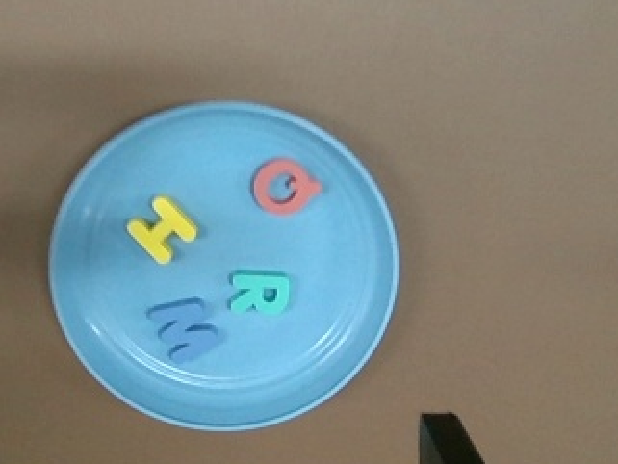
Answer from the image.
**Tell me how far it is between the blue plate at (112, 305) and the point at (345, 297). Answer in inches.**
5 in

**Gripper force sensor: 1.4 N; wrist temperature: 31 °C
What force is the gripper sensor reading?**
The gripper force sensor reads 1.4 N.

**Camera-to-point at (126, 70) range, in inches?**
16 in

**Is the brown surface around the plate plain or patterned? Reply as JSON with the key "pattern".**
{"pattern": "plain"}

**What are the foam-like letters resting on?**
The letters are resting on a round plate.

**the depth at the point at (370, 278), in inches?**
18 in

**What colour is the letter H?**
Yellow

